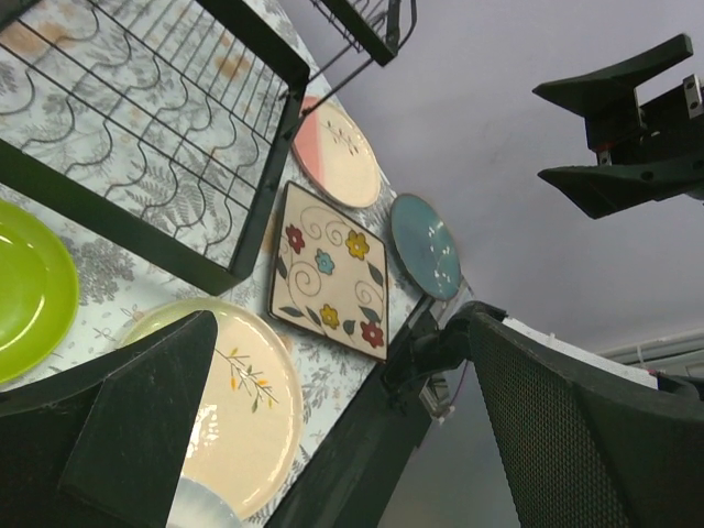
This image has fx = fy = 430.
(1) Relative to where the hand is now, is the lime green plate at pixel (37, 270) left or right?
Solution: left
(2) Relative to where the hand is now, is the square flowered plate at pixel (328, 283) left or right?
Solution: left
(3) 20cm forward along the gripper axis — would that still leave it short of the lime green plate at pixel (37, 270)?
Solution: no
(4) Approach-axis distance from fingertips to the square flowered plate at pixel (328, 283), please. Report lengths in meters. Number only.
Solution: 0.280
